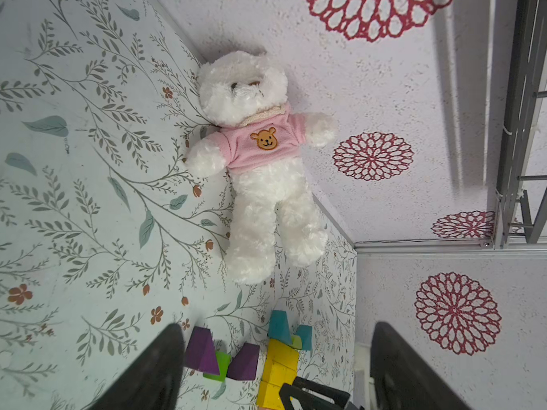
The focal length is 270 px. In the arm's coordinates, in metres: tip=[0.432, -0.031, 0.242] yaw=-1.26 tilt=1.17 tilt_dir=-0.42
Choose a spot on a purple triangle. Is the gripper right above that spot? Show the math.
Purple triangle: at (242, 368)
Spot straight below the gripper: (37, 297)
Gap right in the picture ≈ 0.237 m
Gap up in the picture ≈ -0.103 m
Picture right, in the arm's axes = (cos(yaw), sin(yaw)) = (cos(-1.26), sin(-1.26)) = (0.306, -0.952)
Picture up, in the arm's axes = (-sin(yaw), cos(yaw)) = (0.952, 0.306)
Move = gap right × picture right + gap up × picture up = 0.237 × (0.306, -0.952) + (-0.103) × (0.952, 0.306) = (-0.026, -0.257) m
Goal = tip + move = (0.432, -0.031) + (-0.026, -0.257) = (0.406, -0.288) m
Distance to move = √((-0.026)² + (-0.257)²) = 0.258 m
Lined up (within 0.02 m)? 0.258 ≥ 0.02, so no
